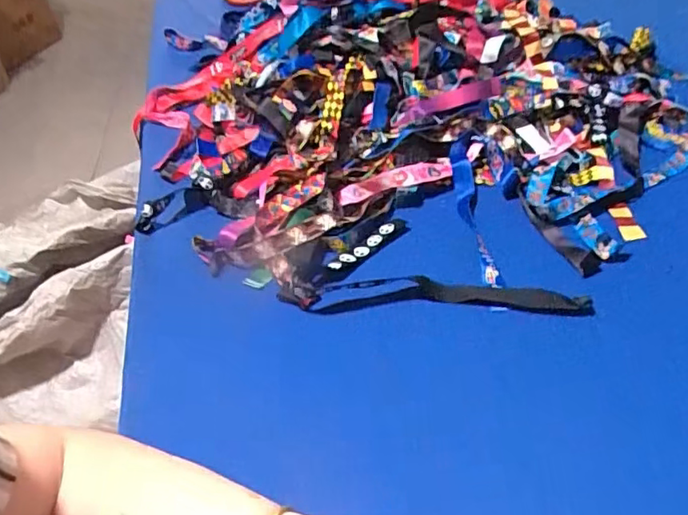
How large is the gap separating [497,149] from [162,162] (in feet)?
1.265

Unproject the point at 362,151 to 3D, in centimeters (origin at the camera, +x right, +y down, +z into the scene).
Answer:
(1.9, -11.4, 63.4)

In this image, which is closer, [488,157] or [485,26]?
[488,157]

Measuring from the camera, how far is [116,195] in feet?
4.572

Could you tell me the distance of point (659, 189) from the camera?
23.87 inches

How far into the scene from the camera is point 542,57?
2.367ft

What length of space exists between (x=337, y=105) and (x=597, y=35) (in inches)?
14.28

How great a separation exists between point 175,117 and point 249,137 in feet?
0.426

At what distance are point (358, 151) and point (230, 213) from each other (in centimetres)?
15.1

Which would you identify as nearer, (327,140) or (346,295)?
(346,295)

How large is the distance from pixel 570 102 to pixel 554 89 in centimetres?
3.1

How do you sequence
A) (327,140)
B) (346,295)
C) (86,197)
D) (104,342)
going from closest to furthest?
(346,295)
(327,140)
(104,342)
(86,197)

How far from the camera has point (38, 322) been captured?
1.144 m

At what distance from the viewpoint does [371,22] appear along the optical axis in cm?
75.0

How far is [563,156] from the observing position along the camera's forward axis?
0.644m

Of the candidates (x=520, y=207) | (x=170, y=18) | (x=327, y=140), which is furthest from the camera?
(x=170, y=18)

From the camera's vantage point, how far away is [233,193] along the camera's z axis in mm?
631

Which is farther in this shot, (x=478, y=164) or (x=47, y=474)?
(x=478, y=164)

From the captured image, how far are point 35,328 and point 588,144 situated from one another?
103.1cm

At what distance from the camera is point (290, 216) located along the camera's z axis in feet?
1.924

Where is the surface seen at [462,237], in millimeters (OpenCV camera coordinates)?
(114, -20, 568)

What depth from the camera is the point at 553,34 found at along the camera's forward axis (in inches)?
28.61

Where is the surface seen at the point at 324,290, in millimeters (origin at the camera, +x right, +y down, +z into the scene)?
(-17, 29, 517)
